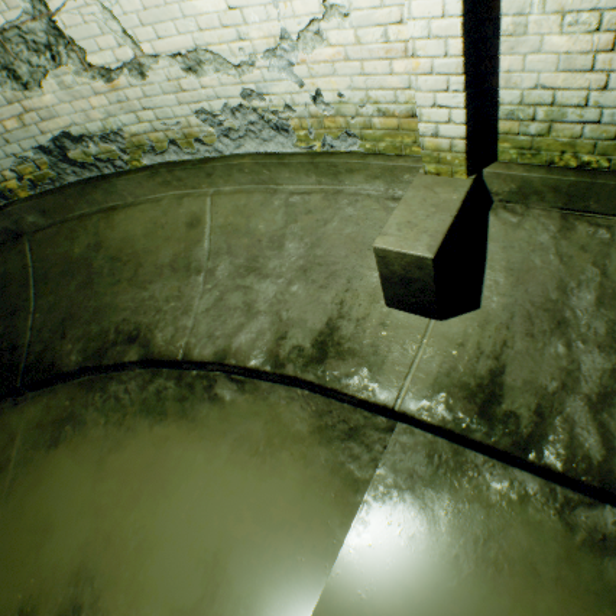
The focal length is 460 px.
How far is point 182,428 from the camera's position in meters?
2.94

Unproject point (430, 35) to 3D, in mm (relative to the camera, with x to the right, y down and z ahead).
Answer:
(596, -1334, 2111)

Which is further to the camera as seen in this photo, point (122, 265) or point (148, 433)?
point (122, 265)

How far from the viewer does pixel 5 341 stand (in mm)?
3670

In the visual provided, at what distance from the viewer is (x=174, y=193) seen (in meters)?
3.87

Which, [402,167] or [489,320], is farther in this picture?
[402,167]

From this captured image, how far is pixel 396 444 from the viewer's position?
8.28 ft

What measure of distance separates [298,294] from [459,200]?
122 centimetres

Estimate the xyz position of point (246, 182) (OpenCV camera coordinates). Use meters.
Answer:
(-0.49, -1.01, 3.62)

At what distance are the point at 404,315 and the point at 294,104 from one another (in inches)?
62.9

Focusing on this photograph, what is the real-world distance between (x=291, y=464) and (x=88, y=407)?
1.53m

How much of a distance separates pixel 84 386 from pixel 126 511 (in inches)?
41.3

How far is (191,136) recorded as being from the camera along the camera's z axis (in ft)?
11.5

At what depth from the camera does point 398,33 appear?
2373 mm

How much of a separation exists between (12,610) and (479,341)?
9.04 feet

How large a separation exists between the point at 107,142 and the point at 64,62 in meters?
0.64

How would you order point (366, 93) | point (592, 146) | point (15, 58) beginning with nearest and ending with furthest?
1. point (592, 146)
2. point (366, 93)
3. point (15, 58)

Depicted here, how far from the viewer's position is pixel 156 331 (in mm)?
3345

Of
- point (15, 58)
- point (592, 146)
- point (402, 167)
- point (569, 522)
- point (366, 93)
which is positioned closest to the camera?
point (569, 522)

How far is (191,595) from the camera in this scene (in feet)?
7.69

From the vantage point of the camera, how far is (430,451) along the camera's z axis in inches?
96.6

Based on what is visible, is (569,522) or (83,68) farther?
(83,68)

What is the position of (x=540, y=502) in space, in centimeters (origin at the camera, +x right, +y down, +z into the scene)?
(106, 87, 218)
